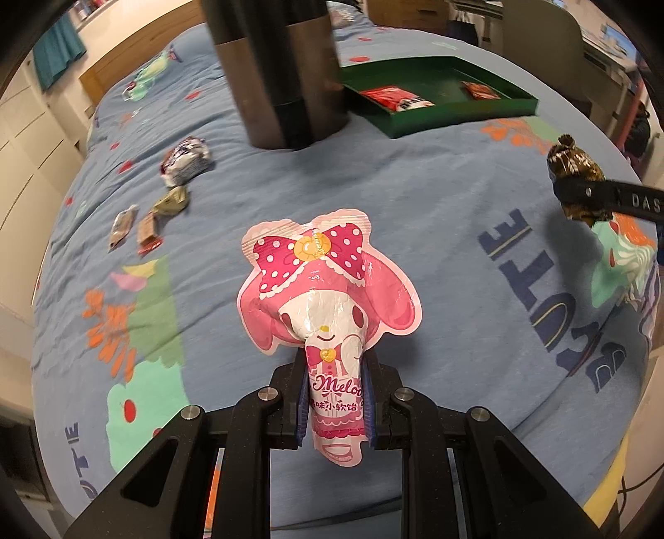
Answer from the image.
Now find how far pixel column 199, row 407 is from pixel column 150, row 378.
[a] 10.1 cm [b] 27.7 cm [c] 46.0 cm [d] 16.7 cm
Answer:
[d] 16.7 cm
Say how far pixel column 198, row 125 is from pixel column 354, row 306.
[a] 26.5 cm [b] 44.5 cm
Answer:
[b] 44.5 cm
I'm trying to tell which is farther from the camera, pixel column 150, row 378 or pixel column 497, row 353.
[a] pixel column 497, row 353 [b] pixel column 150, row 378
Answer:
[b] pixel column 150, row 378
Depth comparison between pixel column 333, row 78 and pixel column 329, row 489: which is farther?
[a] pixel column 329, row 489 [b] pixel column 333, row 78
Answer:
[b] pixel column 333, row 78
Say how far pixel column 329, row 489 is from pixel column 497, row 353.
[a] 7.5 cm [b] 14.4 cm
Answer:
[b] 14.4 cm
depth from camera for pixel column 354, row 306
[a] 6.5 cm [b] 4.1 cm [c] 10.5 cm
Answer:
[c] 10.5 cm
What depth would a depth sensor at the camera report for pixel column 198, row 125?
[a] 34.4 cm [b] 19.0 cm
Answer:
[a] 34.4 cm
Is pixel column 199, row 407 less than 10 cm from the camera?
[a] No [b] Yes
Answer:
[b] Yes
